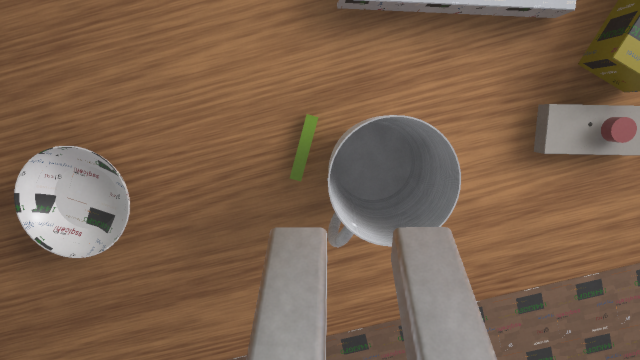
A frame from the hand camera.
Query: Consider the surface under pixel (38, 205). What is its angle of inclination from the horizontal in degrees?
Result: 45
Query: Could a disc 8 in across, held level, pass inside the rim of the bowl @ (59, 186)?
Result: no
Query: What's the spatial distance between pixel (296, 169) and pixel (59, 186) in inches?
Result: 10
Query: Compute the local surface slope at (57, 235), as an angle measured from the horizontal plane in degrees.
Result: 47
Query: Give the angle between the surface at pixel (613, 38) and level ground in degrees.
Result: 90
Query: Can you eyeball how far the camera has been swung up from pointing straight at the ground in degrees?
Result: 9
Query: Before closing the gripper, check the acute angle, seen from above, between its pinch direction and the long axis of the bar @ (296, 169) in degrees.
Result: 74
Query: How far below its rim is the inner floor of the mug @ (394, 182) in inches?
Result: 5
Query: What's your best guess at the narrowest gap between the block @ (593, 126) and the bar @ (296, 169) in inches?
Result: 9
